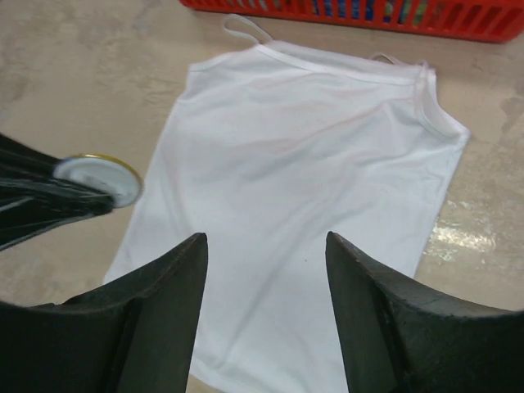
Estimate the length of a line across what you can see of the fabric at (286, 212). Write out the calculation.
Real size: about 31.5 cm
Endpoints: (152, 159), (416, 263)
Size in the image = sqrt((416 - 152)^2 + (263 - 159)^2) = 284 px
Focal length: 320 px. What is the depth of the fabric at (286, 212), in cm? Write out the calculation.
Depth = focal length * real size / size in the image = 320 * 31.5 / 284 = 35.5 cm
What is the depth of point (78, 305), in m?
0.065
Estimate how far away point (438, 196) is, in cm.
30.8
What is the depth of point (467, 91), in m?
0.319
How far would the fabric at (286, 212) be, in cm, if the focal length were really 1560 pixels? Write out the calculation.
Depth = focal length * real size / size in the image = 1560 * 31.5 / 284 = 173.0 cm
